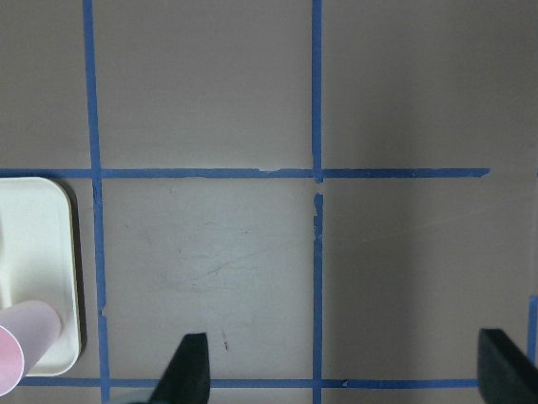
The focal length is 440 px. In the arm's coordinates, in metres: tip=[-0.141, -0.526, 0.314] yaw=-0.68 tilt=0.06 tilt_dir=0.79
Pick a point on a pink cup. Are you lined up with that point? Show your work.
Pink cup: at (24, 343)
Where the gripper would land: (319, 219)
Gap right in the image ~ -0.283 m
Gap up in the image ~ -0.104 m
Image right, in the arm's axes = (cos(yaw), sin(yaw)) = (cos(-0.68), sin(-0.68)) = (0.778, -0.629)
Image up, in the arm's axes = (-sin(yaw), cos(yaw)) = (0.629, 0.778)
Move = gap right * image right + gap up * image up = -0.283 * (0.778, -0.629) + (-0.104) * (0.629, 0.778) = (-0.286, 0.097) m
Goal = tip + move = (-0.141, -0.526) + (-0.286, 0.097) = (-0.427, -0.429) m
Distance to move = sqrt((-0.286)**2 + 0.097**2) = 0.302 m
Lined up (within 0.02 m)? 0.302 >= 0.02, so no
